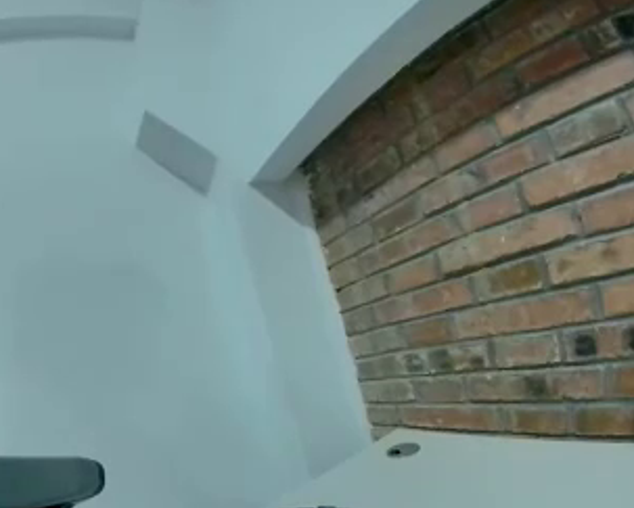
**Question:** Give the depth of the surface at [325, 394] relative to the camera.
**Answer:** About 26.7 inches.

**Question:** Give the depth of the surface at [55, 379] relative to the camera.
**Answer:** About 19.0 inches.

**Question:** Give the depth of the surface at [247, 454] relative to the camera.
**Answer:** About 23.2 inches.

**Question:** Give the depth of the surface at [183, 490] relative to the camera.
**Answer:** About 19.7 inches.

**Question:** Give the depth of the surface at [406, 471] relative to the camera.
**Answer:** About 16.5 inches.

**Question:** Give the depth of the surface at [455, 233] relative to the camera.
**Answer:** About 21.1 inches.

